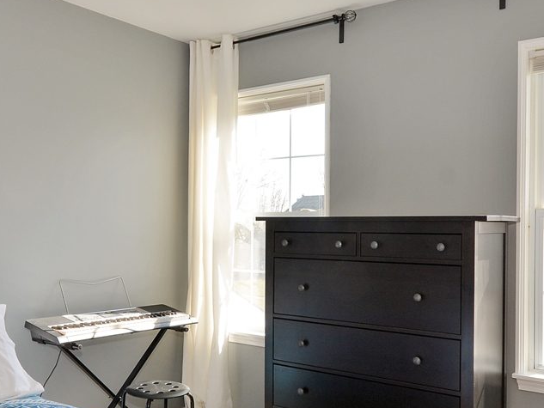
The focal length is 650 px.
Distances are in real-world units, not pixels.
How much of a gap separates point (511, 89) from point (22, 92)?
8.14 feet

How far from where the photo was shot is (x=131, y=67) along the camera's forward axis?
3985 mm

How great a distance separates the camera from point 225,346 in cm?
403

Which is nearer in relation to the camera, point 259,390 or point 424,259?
point 424,259

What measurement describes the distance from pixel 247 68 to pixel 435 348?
7.39 feet

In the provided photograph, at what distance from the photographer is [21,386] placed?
2300mm

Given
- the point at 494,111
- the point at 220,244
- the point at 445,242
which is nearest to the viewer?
the point at 445,242

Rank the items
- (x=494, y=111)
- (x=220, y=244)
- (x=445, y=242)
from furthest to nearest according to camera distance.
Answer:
(x=220, y=244) > (x=494, y=111) > (x=445, y=242)

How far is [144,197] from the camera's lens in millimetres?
4069

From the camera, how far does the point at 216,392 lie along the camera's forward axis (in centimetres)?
401

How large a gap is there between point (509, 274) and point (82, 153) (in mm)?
2374

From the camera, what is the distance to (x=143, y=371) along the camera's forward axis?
402 cm

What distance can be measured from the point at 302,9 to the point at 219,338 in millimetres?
2040

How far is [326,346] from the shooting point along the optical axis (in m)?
3.11

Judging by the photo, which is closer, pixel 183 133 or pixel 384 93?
pixel 384 93

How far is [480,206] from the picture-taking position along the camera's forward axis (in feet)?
10.9

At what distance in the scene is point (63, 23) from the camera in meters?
3.55

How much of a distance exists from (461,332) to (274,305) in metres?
0.95

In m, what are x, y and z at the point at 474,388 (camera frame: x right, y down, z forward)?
(0.84, 0.78, 2.75)

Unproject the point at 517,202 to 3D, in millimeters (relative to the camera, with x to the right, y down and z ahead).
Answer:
(1164, -3, 3179)

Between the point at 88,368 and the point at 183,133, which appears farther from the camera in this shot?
the point at 183,133

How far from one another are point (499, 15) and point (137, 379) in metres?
2.92

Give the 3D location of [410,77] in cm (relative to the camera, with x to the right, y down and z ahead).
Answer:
(74, -68, 357)
